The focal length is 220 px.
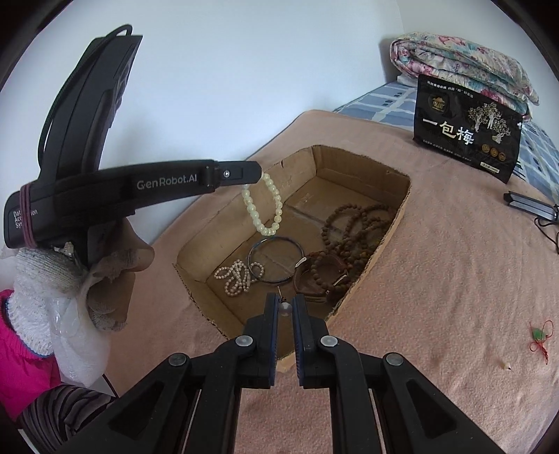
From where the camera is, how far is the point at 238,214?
0.904 feet

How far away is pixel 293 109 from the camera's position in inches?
19.09

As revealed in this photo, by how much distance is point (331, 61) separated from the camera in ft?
1.56

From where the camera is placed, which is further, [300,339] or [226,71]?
[226,71]

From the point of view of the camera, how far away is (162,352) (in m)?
0.23

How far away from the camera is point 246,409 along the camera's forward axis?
17.1cm

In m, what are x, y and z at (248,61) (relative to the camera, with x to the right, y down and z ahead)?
(-0.068, -0.387, 0.334)

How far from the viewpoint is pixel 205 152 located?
38.6cm

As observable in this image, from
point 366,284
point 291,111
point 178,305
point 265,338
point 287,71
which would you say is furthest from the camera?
point 291,111

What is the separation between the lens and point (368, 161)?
0.25 meters

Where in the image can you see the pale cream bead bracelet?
[264, 206]

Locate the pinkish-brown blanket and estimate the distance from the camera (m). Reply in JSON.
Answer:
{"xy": [454, 279], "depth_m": 0.188}

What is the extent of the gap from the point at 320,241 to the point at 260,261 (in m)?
0.08

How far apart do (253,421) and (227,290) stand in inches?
6.17

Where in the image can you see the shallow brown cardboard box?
(401, 195)

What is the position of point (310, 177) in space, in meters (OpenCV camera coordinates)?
(0.048, -0.106, 0.336)

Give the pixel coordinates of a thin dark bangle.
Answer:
(275, 260)

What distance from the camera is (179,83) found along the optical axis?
27.4 centimetres

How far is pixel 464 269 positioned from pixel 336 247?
0.17 m

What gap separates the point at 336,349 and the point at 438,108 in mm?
447

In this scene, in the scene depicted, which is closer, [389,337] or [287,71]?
[389,337]

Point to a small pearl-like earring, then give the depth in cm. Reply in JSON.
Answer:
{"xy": [285, 307], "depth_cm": 11.7}
